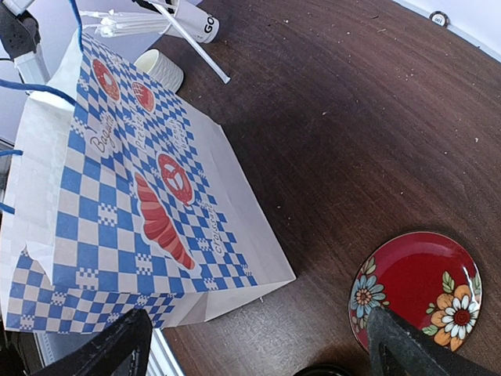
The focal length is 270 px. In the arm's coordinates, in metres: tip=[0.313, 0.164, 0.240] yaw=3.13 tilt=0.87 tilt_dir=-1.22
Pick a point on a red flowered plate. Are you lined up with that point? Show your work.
Red flowered plate: pixel (421, 276)
Where the gripper would land if it went straight down: (333, 297)
Error right in the image ~ 0.107 m
Error up in the image ~ 0.012 m
Image right, in the arm's axes = (cos(yaw), sin(yaw)) = (cos(3.13), sin(3.13)) = (-1.000, 0.012)
Image up, in the arm's axes = (-sin(yaw), cos(yaw)) = (-0.012, -1.000)
Move = error right * image right + error up * image up = 0.107 * (-1.000, 0.012) + 0.012 * (-0.012, -1.000) = (-0.107, -0.011) m
Goal = tip + move = (0.313, 0.164) + (-0.107, -0.011) = (0.206, 0.153) m
Distance to move = sqrt((-0.107)**2 + (-0.011)**2) = 0.108 m
Lined up (within 0.02 m)? 0.108 >= 0.02, so no
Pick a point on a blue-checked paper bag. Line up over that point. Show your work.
Blue-checked paper bag: pixel (162, 230)
Where the gripper would land if it went straight down: (333, 297)
Error right in the image ~ -0.078 m
Error up in the image ~ 0.051 m
Image right, in the arm's axes = (cos(yaw), sin(yaw)) = (cos(3.13), sin(3.13)) = (-1.000, 0.012)
Image up, in the arm's axes = (-sin(yaw), cos(yaw)) = (-0.012, -1.000)
Move = error right * image right + error up * image up = -0.078 * (-1.000, 0.012) + 0.051 * (-0.012, -1.000) = (0.077, -0.052) m
Goal = tip + move = (0.313, 0.164) + (0.077, -0.052) = (0.390, 0.112) m
Distance to move = sqrt(0.077**2 + (-0.052)**2) = 0.093 m
Lined up already (within 0.02 m)? 0.093 >= 0.02, so no
